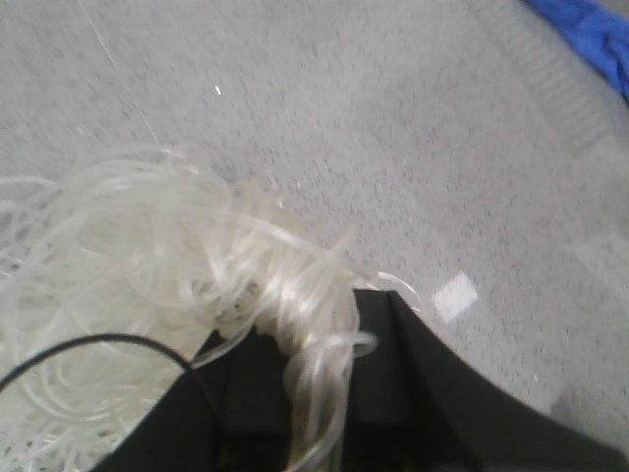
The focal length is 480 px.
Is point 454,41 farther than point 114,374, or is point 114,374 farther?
point 454,41

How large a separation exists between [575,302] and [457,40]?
0.289 metres

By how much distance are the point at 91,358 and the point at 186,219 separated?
2.10 inches

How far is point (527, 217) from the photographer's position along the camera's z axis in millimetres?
457

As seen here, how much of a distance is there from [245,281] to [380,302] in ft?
0.100

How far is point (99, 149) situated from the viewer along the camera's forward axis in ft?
0.971

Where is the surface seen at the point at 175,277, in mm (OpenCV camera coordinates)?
(-34, 16, 118)

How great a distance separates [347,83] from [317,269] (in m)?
0.339

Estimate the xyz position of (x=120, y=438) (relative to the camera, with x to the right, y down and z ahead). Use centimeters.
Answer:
(-5.7, 6.6, 14.3)

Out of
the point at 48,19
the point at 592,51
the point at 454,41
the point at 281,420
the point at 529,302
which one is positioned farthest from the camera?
the point at 592,51

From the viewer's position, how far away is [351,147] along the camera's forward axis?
0.390 m

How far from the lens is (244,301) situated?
0.103m

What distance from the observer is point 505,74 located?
53.6 cm

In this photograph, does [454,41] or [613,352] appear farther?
[454,41]

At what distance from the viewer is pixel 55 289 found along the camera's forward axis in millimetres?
183

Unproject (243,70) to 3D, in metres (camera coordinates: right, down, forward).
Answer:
(-0.055, -0.110, 0.371)

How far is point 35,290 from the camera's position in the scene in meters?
0.201

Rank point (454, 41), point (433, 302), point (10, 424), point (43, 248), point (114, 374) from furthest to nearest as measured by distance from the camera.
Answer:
point (454, 41), point (433, 302), point (43, 248), point (10, 424), point (114, 374)

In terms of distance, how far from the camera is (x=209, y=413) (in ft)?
0.239

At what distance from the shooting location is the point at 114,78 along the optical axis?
1.047 feet

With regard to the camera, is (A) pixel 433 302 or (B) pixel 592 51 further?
(B) pixel 592 51

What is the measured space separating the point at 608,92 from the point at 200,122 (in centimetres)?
55.4

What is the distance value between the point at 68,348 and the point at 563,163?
512 mm
